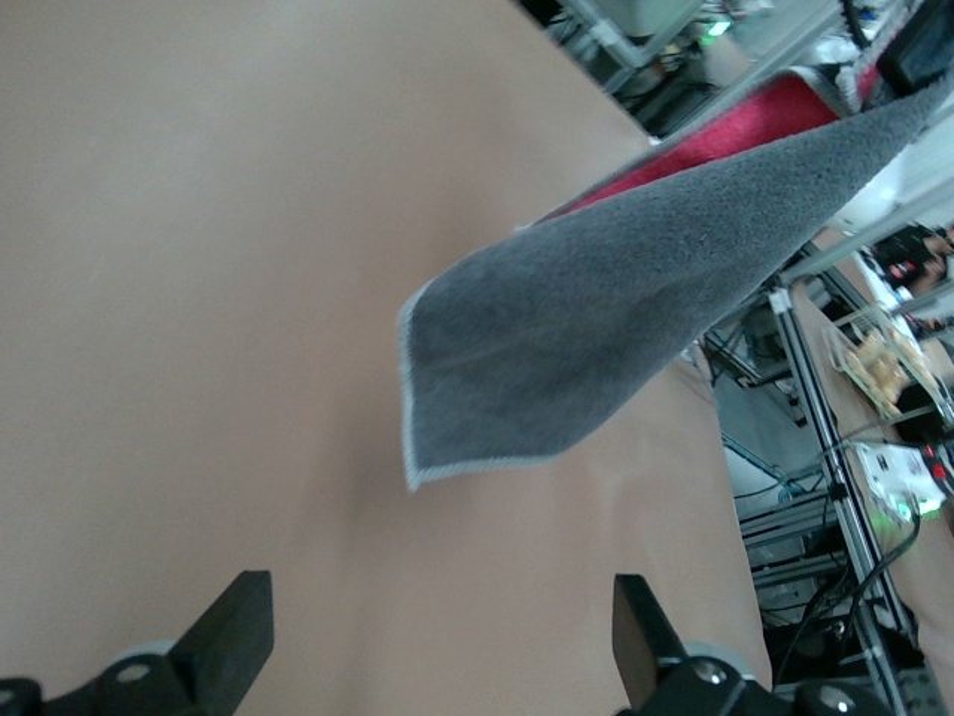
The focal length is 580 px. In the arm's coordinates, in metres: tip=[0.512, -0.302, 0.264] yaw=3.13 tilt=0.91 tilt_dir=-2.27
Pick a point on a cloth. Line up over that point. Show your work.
Cloth: pixel (531, 342)
Where the gripper would land: (182, 663)
Error right in the picture ≈ 0.083 m
Error up in the picture ≈ 0.141 m
Picture right, in the arm's axes = (cos(yaw), sin(yaw)) = (cos(3.13), sin(3.13)) = (-1.000, 0.012)
Picture up, in the arm's axes = (-sin(yaw), cos(yaw)) = (-0.012, -1.000)
Move = error right * picture right + error up * picture up = 0.083 * (-1.000, 0.012) + 0.141 * (-0.012, -1.000) = (-0.085, -0.140) m
Target = tip + move = (0.512, -0.302) + (-0.085, -0.140) = (0.427, -0.442) m
Length of the move = sqrt((-0.085)^2 + (-0.140)^2) = 0.164 m
Lined up before moving (within 0.02 m)? 0.164 >= 0.02, so no
